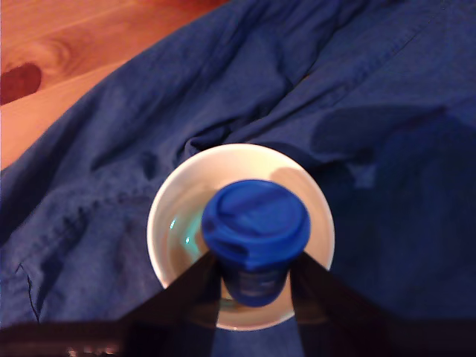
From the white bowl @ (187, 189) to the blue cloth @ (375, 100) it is 0.140 metres.
